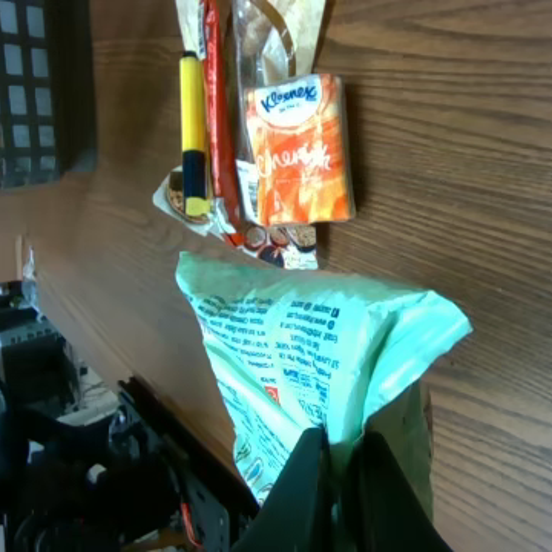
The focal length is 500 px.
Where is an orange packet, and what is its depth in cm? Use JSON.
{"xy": [295, 109], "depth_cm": 25.4}
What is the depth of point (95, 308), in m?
0.637
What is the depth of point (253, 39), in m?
0.280
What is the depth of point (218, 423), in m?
0.447
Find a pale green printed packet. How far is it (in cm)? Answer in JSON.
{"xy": [325, 339], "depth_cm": 9.6}
